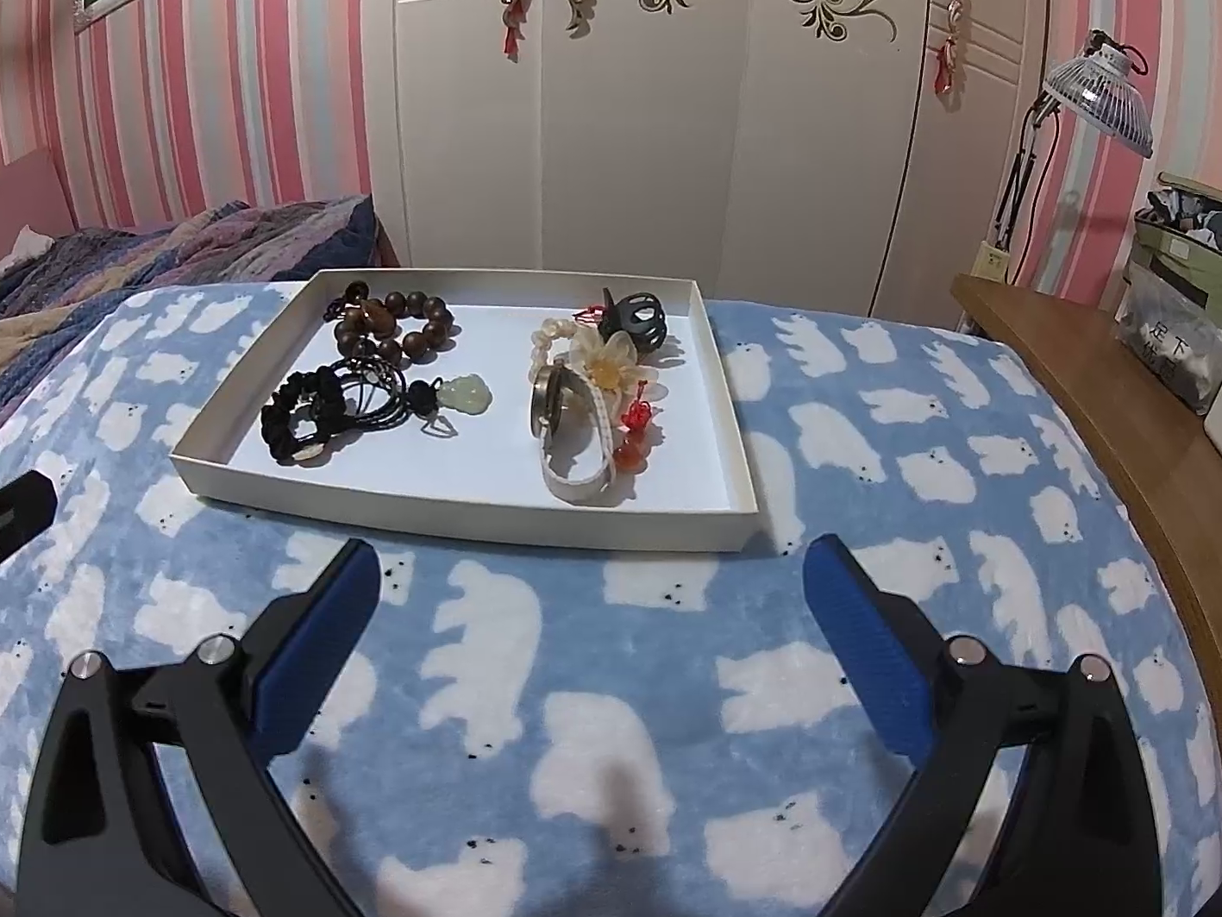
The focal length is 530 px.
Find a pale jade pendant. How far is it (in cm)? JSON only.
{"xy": [465, 392], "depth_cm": 33.8}
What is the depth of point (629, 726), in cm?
18.7
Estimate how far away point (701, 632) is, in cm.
22.4
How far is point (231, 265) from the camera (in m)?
1.02
